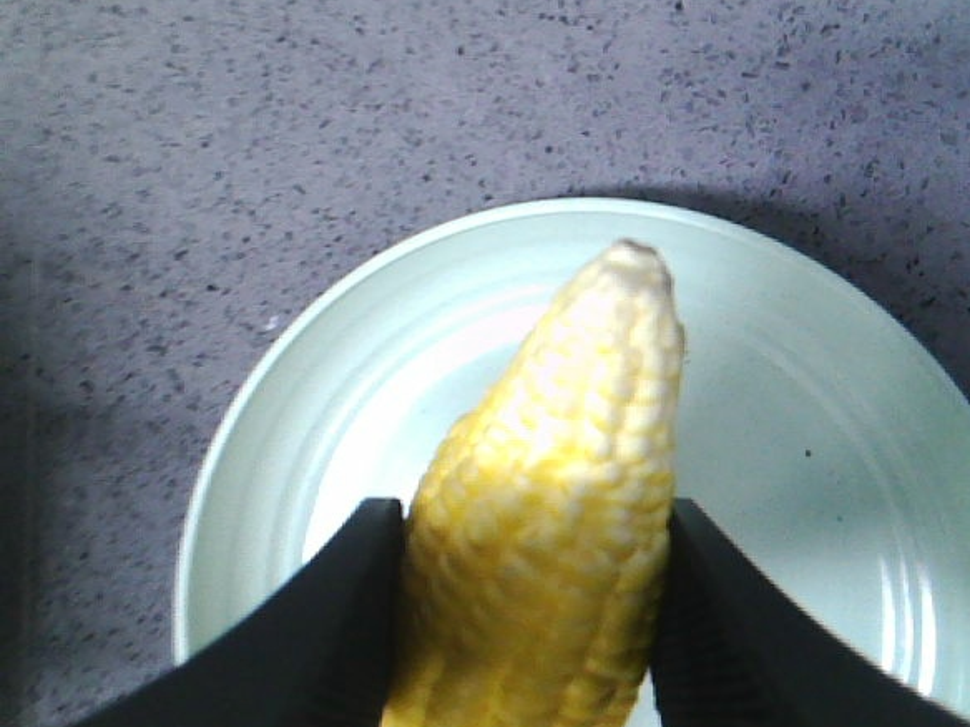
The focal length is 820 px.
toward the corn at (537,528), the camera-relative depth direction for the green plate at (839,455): closer
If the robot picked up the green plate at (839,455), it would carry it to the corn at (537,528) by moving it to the left in the frame.
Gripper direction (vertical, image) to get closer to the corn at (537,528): up.
